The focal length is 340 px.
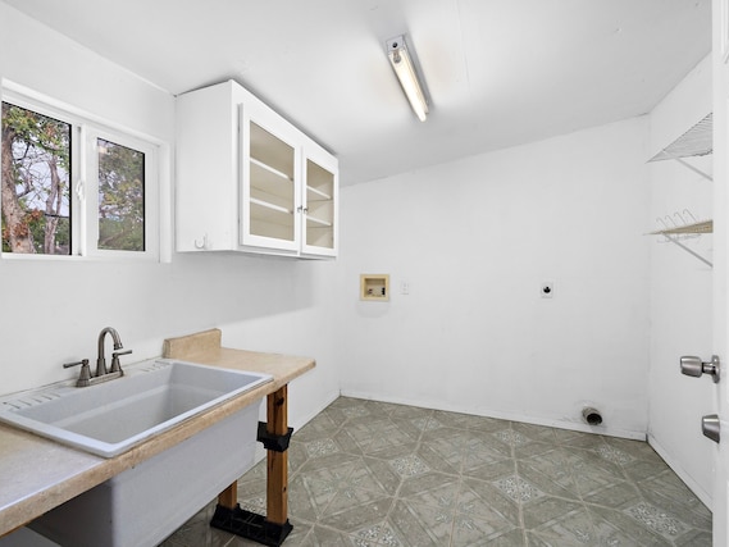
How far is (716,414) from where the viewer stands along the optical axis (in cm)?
74

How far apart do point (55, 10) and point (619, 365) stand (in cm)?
358

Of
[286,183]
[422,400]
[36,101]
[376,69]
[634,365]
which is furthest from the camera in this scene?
[422,400]

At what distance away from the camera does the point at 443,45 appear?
1.50 metres

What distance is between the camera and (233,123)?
1496mm

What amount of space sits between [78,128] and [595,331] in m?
3.31

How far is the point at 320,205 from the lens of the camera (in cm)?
237

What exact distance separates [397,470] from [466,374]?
115 cm

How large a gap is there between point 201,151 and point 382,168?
5.58 feet

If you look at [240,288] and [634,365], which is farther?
[634,365]

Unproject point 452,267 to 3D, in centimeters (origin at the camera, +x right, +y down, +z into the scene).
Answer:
(78, -6, 299)

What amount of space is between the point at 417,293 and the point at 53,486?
2684mm

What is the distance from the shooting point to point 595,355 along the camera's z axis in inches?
103

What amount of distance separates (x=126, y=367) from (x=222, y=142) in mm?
1033

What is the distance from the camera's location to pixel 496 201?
2865 mm

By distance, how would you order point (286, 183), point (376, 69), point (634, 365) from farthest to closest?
point (634, 365), point (286, 183), point (376, 69)

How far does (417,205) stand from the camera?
3.11 metres

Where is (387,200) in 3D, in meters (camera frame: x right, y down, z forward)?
(0.22, -0.68, 3.20)

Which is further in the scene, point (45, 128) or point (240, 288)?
point (240, 288)

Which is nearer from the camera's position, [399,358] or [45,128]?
[45,128]

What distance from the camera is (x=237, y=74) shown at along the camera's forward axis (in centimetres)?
151

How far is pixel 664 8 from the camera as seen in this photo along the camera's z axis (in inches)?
57.5

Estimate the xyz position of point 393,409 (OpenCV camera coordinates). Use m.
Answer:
(0.26, 1.21, 3.05)
